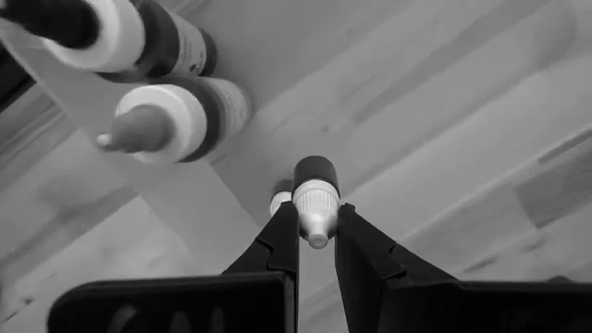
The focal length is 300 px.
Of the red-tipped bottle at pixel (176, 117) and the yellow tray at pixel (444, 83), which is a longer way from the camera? yellow tray
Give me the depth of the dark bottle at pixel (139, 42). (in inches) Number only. 4.1
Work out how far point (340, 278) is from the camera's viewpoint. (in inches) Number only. 3.5
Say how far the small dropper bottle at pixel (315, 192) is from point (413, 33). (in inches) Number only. 5.2
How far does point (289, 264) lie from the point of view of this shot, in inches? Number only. 2.5
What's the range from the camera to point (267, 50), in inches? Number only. 7.1
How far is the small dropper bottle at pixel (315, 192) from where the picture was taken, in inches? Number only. 4.0
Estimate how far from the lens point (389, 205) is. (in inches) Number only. 8.1
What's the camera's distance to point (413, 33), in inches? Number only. 7.0
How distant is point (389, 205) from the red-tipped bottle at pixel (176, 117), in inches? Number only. 6.1
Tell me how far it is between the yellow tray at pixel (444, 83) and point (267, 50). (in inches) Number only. 4.4
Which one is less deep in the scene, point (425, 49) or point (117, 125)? point (117, 125)
